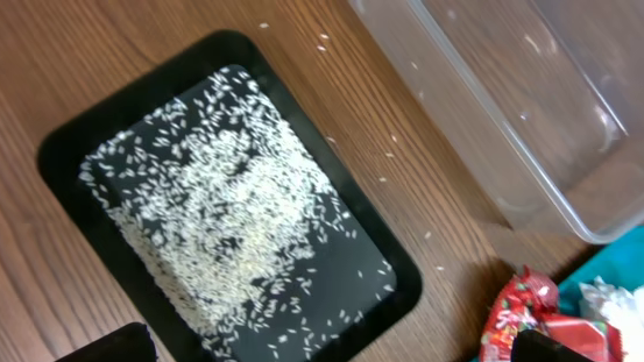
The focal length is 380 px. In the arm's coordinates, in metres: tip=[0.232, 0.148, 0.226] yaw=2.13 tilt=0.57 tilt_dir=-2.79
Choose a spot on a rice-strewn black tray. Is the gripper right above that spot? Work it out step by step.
Rice-strewn black tray: at (363, 295)
Going straight down, the gripper lands at: (295, 277)
Offset right in the picture ≈ 0.060 m
Offset up in the picture ≈ -0.015 m
Picture right, in the arm's axes = (cos(yaw), sin(yaw)) = (cos(2.13), sin(2.13)) = (-0.531, 0.848)
Picture up, in the arm's axes = (-sin(yaw), cos(yaw)) = (-0.848, -0.531)
Move = offset right × picture right + offset up × picture up = 0.060 × (-0.531, 0.848) + (-0.015) × (-0.848, -0.531) = (-0.019, 0.059) m
New position = tip + move = (0.232, 0.148) + (-0.019, 0.059) = (0.213, 0.207) m
Distance to move = √((-0.019)² + 0.059²) = 0.062 m
Lined up (within 0.02 m)? 0.062 ≥ 0.02, so no
